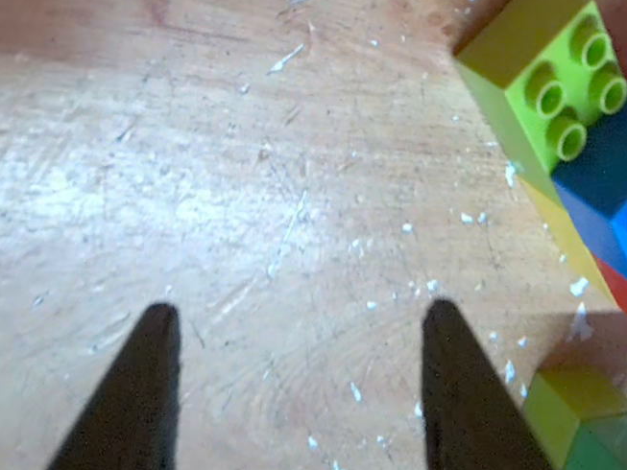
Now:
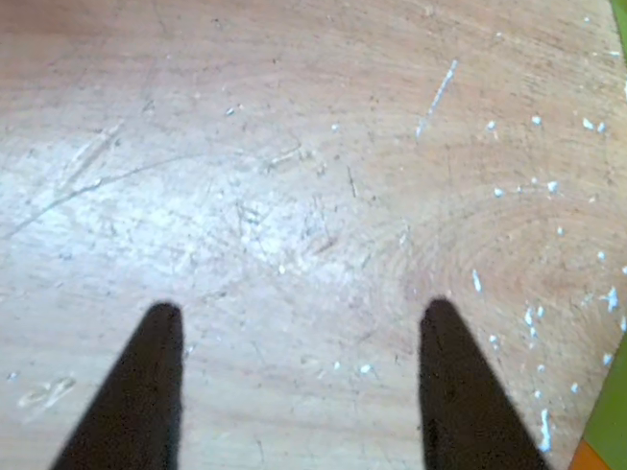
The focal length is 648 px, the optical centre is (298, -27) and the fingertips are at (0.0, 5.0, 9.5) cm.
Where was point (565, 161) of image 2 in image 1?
[443, 259]
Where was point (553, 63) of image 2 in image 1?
[421, 169]
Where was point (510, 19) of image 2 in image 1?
[366, 137]
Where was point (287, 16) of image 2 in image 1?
[94, 192]
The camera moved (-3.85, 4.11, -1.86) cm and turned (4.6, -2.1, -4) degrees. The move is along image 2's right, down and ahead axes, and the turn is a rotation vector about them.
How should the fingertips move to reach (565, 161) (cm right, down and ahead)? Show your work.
Same point in image 1: (443, 259)
Lens distortion: small
Corrected for the turn = (443, 259) rotated by (-4.6, 2.1, 4) degrees = (451, 337)
Disparity in y = 337 − 161 = 176 px
Pixels from centre = 337 − (-27) = 364 px
Depth = (focal length × move down − pixels from centre × move ahead) / disparity = (648 × 4.11 − 364 × (-1.86)) / 176 = (2663.28 − (-677.04)) / 176 = 3340.32 / 176 = 19.0 cm
Right of the camera ≈ 7.8 cm
Down from the camera ≈ 5.2 cm
Offset = (right, down, depth) − fingertips = (7.8, 5.2, 19.0) − (0.0, 5.0, 9.5) = (7.8, 0.2, 9.5) cm
Between the fingers? no
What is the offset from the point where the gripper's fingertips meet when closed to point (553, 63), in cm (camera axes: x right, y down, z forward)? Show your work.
Same point in image 1: (421, 169)
Lens distortion: small
Corrected for the turn = (421, 169) rotated by (-4.6, 2.1, 4) degrees = (433, 238)
Disparity in y = 238 − 63 = 175 px
Pixels from centre = 238 − (-27) = 265 px
Depth = (focal length × move down − pixels from centre × move ahead) / disparity = (648 × 4.11 − 265 × (-1.86)) / 175 = (2663.28 − (-492.9)) / 175 = 3156.18 / 175 = 18.0 cm
Right of the camera = (x − centre x) × depth / focal length = (553 − 298) × 18.0 / 648 = 7.1 cm
Down from the camera = (y − centre y) × depth / focal length = (63 − (-27)) × 18.0 / 648 = 2.5 cm
Offset = (right, down, depth) − fingertips = (7.1, 2.5, 18.0) − (0.0, 5.0, 9.5) = (7.1, -2.5, 8.5) cm
Between the fingers? no
